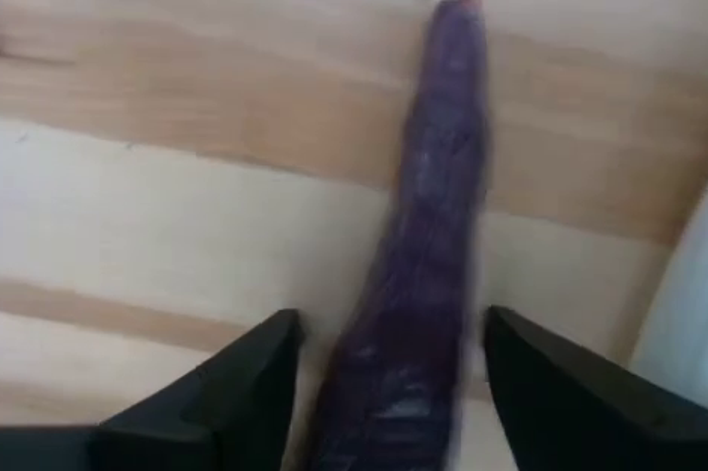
| planar gripper move to the purple eggplant at (408, 304) | Right 2 mm and up 13 mm |
